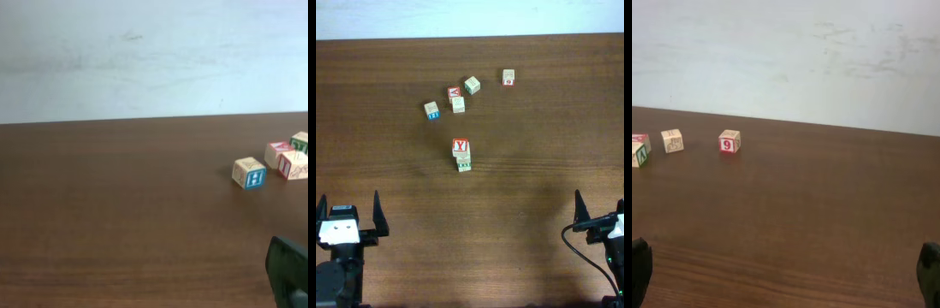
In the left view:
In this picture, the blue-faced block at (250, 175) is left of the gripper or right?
Right

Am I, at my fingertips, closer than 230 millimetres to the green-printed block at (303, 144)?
No

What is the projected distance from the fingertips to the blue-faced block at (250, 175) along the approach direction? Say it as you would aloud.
Two hundred fifty-three millimetres

